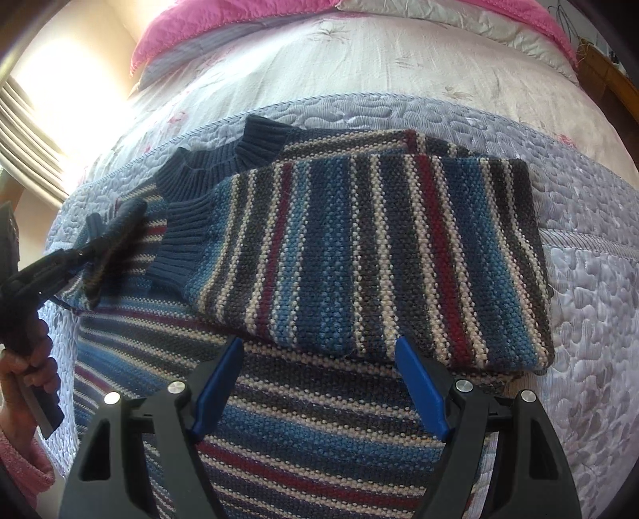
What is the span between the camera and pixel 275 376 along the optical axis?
15.2 cm

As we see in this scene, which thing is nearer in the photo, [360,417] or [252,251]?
[360,417]

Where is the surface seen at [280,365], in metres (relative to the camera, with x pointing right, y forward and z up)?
(-0.026, 0.154, -0.063)

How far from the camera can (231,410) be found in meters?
0.15

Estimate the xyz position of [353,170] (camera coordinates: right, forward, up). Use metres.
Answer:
(0.026, 0.174, 0.077)

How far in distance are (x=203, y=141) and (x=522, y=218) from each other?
1.172ft

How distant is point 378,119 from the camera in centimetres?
20.1

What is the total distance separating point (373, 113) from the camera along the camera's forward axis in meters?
0.20

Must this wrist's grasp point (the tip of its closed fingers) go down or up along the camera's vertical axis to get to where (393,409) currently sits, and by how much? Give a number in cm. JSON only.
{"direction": "down", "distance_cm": 4.8}

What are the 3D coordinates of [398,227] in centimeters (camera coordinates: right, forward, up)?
(5.3, 15.6, 2.9)

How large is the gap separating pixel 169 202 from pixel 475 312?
1.034ft

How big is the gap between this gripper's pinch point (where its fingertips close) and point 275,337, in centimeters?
3.4

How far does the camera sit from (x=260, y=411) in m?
0.14

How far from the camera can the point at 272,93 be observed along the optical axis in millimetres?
259

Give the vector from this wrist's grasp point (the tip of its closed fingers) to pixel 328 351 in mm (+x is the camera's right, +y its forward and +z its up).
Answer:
(4, 11, -11)

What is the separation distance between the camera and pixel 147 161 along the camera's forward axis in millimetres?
294

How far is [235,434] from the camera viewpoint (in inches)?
5.56

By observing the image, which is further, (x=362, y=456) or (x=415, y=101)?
(x=415, y=101)

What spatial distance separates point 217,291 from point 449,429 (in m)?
0.17

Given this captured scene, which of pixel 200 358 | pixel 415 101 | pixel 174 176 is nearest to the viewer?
pixel 200 358

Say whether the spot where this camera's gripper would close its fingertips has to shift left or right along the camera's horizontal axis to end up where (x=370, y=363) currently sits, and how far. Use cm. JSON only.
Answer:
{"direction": "right", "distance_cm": 3.1}

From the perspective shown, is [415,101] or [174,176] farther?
[174,176]

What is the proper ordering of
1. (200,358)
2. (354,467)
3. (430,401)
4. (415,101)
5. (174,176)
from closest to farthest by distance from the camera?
(430,401) → (354,467) → (200,358) → (415,101) → (174,176)

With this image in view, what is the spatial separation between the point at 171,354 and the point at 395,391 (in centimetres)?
17.7

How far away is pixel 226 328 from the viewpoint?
0.17 meters

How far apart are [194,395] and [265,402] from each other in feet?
0.30

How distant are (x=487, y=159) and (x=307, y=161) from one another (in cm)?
14.7
